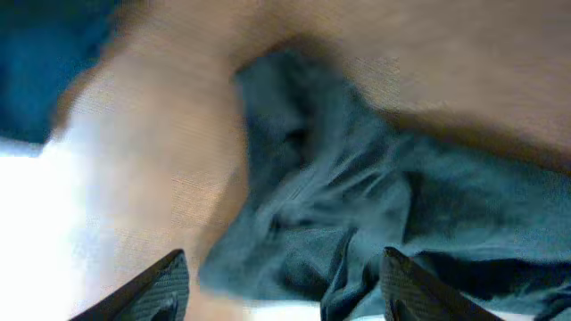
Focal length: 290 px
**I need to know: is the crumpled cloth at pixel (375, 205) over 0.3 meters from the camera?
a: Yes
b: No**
b: No

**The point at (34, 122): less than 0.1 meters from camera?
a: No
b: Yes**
a: No

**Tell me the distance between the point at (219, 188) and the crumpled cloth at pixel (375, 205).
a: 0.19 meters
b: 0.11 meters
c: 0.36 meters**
b: 0.11 meters

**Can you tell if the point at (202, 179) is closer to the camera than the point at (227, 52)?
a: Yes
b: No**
b: No

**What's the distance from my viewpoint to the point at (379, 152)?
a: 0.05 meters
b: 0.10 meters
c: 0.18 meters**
c: 0.18 meters

